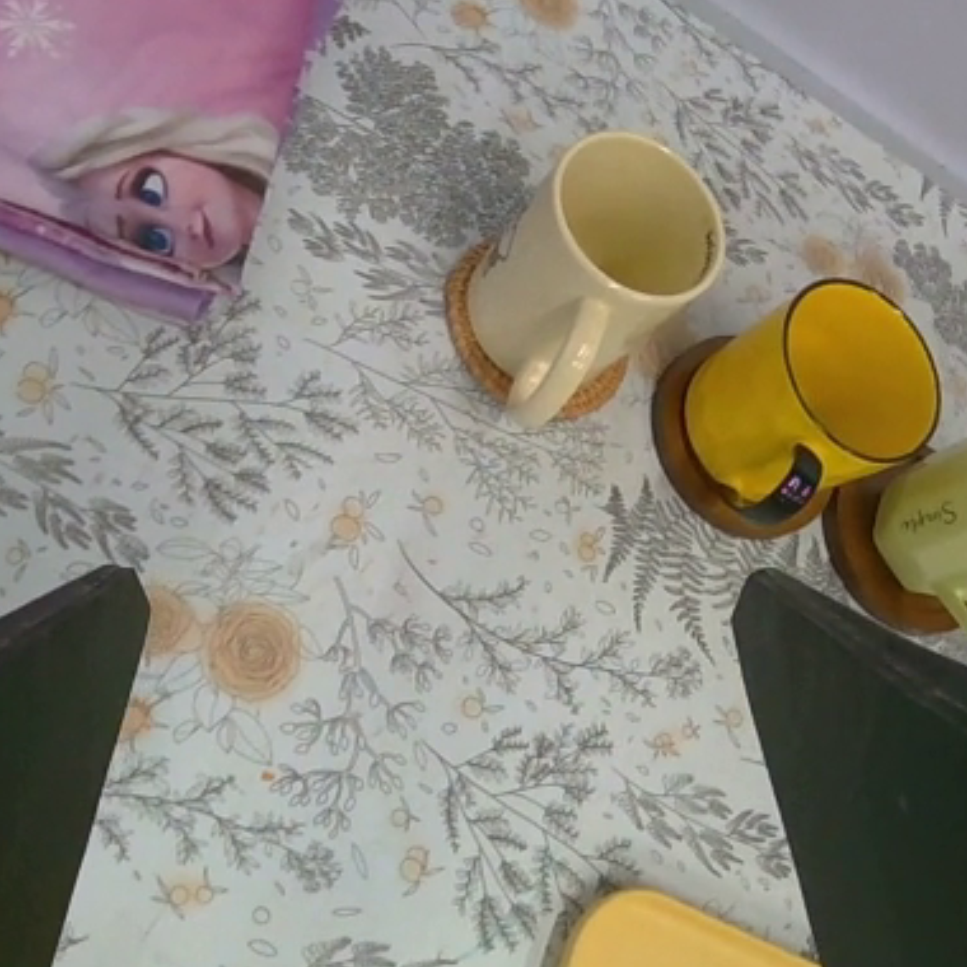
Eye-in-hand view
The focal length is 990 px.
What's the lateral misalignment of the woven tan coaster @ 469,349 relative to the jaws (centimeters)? Looks like 0.8 centimeters right.
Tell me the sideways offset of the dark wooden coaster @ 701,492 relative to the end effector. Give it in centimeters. Just about 12.2 centimeters right.
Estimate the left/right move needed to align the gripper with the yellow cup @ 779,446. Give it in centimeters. That's 14.6 centimeters right.
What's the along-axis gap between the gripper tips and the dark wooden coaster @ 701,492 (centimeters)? 22.1 centimeters ahead.
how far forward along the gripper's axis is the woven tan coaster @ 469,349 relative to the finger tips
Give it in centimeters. That'd be 26.0 centimeters.
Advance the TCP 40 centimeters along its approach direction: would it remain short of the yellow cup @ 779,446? No.
